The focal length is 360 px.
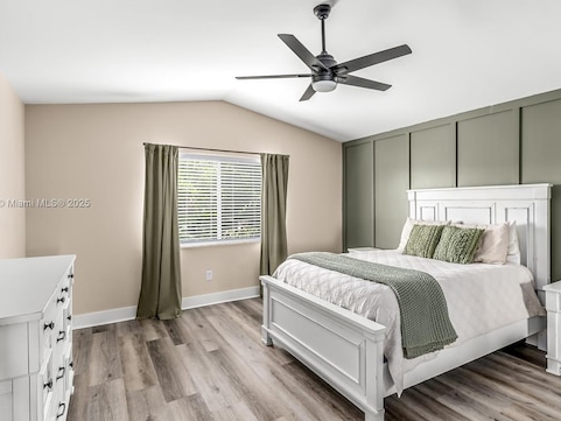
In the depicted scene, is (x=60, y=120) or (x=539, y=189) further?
(x=60, y=120)

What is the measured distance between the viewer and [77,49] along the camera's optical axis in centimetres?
275

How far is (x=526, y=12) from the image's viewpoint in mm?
2173

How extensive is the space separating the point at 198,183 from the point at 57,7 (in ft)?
9.32

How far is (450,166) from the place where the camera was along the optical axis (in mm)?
4078

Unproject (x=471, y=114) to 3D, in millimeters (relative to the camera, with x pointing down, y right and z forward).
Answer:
(-1056, 2112, 3789)

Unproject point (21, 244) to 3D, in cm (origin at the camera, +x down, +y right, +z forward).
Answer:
(33, -250, 378)

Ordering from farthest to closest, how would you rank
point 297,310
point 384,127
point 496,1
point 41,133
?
point 384,127 > point 41,133 > point 297,310 > point 496,1

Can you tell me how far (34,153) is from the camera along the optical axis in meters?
4.00

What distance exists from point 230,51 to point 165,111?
1806 mm

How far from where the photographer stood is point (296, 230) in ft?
18.0

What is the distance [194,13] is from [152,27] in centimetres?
34

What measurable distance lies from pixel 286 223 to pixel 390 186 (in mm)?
1594

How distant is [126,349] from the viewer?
3.58 metres

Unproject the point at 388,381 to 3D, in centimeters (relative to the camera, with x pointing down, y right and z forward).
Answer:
(106, 68, 221)

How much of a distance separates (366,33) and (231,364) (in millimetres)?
2899

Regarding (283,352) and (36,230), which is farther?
(36,230)

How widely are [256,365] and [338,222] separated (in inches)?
127

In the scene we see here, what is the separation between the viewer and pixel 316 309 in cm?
268

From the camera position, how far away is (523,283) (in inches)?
119

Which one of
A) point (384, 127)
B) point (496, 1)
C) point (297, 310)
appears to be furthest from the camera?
point (384, 127)

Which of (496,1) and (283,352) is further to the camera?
(283,352)

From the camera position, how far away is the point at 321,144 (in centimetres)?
569
